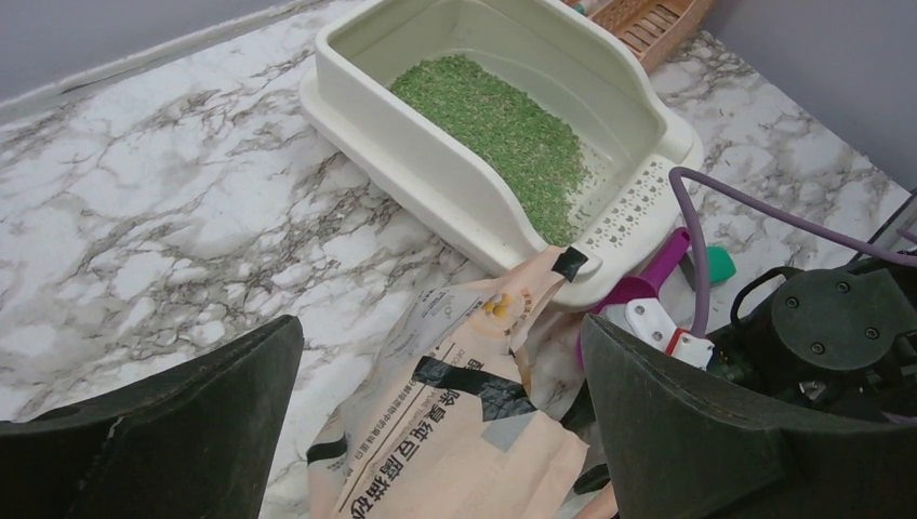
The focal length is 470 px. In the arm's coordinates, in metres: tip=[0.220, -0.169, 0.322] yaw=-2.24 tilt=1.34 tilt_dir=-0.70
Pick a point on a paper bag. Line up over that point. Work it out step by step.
Paper bag: pixel (437, 446)
Where the gripper would land: (418, 409)
Gap right in the image ≈ 0.011 m
Gap up in the image ≈ -0.022 m
Image right, in the arm's axes = (cos(yaw), sin(yaw)) = (cos(-2.24), sin(-2.24)) = (-0.620, -0.784)
Image up, in the arm's axes = (-sin(yaw), cos(yaw)) = (0.784, -0.620)
Move = gap right × image right + gap up × image up = 0.011 × (-0.620, -0.784) + (-0.022) × (0.784, -0.620) = (-0.024, 0.005) m
Target = tip + move = (0.220, -0.169) + (-0.024, 0.005) = (0.196, -0.164) m
Length of the move = √((-0.024)² + 0.005²) = 0.025 m
Already lined up (within 0.02 m)? 0.025 ≥ 0.02, so no
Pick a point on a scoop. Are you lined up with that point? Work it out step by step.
Scoop: pixel (638, 287)
Where the gripper would land: (418, 409)
Gap right in the image ≈ 0.223 m
Gap up in the image ≈ 0.142 m
Image right, in the arm's axes = (cos(yaw), sin(yaw)) = (cos(-2.24), sin(-2.24)) = (-0.620, -0.784)
Image up, in the arm's axes = (-sin(yaw), cos(yaw)) = (0.784, -0.620)
Move = gap right × image right + gap up × image up = 0.223 × (-0.620, -0.784) + 0.142 × (0.784, -0.620) = (-0.027, -0.263) m
Target = tip + move = (0.220, -0.169) + (-0.027, -0.263) = (0.193, -0.432) m
Length of the move = √((-0.027)² + (-0.263)²) = 0.264 m
Lined up (within 0.02 m)? 0.264 ≥ 0.02, so no
